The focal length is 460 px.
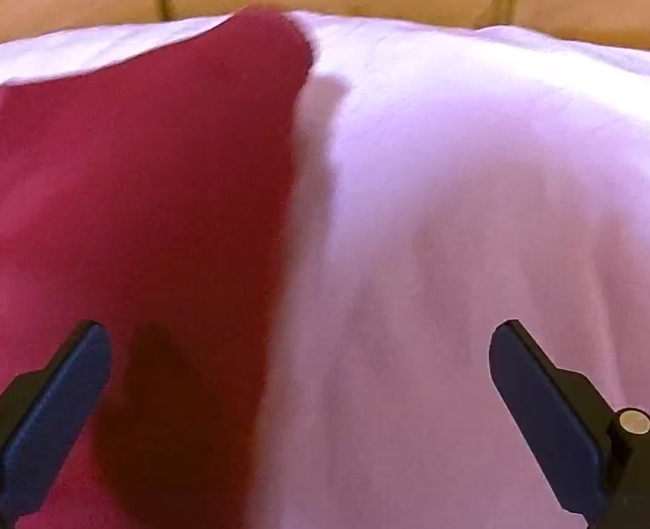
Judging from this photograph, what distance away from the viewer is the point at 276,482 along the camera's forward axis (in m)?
0.15

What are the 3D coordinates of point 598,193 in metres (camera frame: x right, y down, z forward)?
(0.158, -0.035, 0.230)

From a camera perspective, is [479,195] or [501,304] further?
[479,195]

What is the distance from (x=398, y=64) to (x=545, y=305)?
0.716 ft

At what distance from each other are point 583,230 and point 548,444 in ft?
0.54

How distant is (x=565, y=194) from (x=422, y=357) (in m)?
0.13

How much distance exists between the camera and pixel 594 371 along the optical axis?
167 mm

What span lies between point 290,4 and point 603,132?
1.138ft

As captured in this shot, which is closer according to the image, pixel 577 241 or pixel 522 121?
pixel 577 241

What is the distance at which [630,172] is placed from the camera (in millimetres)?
240

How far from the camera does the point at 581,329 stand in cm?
18.0

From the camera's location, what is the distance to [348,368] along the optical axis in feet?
0.59

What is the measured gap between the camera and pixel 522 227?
21.8cm

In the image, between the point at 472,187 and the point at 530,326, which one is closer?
the point at 530,326

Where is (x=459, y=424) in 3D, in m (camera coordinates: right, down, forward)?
(0.050, 0.061, 0.161)

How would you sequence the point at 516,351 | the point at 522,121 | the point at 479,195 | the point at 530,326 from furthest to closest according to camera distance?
the point at 522,121, the point at 479,195, the point at 530,326, the point at 516,351

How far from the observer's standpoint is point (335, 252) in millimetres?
214

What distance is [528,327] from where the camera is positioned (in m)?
0.18

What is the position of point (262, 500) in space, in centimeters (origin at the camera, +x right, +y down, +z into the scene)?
(-2.1, 8.5, 14.8)

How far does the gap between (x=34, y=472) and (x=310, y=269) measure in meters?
0.15

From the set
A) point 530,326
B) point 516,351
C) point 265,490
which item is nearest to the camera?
point 516,351

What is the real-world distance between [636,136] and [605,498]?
293 mm

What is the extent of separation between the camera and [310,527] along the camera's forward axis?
14.2cm
